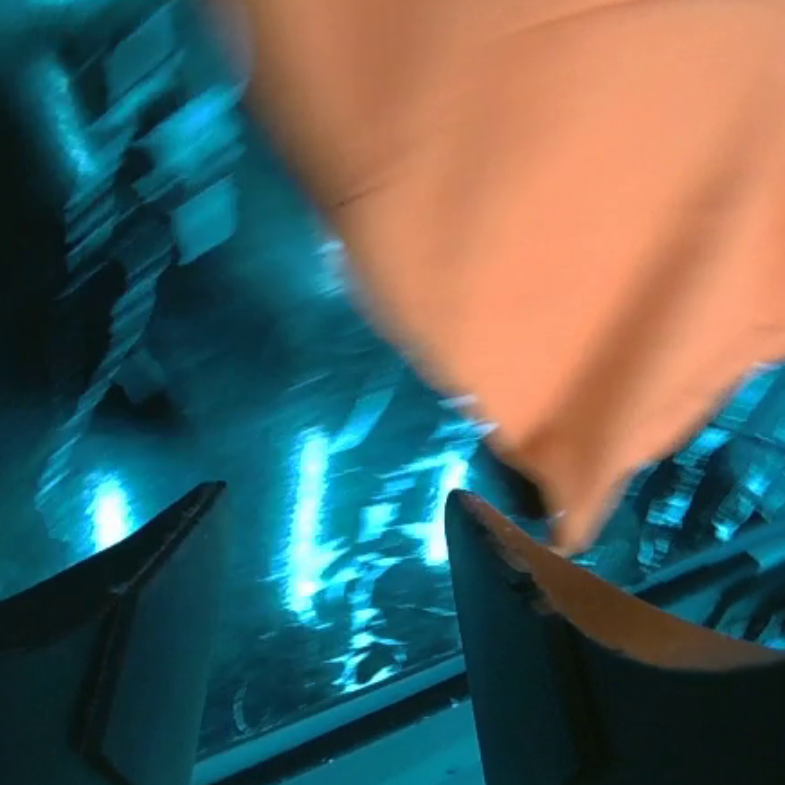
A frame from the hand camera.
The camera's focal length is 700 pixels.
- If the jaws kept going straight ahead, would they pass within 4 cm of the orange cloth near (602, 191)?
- No
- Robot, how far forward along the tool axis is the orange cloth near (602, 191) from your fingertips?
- 6.7 cm
